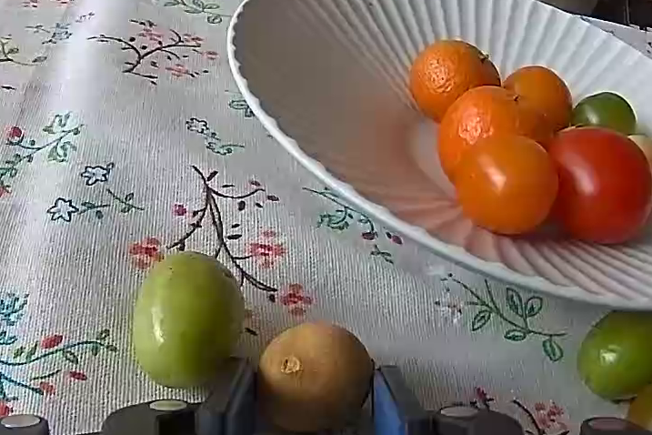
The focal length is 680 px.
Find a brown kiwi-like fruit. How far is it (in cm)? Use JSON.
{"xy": [315, 377], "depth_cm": 14.1}
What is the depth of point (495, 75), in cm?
25.0
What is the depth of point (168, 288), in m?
0.16
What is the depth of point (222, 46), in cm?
29.0
